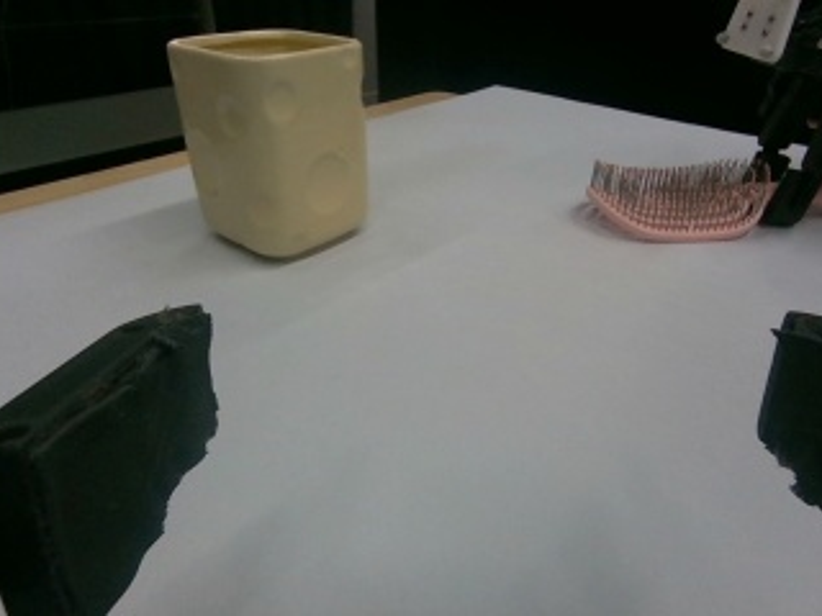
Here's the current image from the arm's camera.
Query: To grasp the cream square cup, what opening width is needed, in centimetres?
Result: 9.6 centimetres
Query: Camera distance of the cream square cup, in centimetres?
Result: 26.1 centimetres
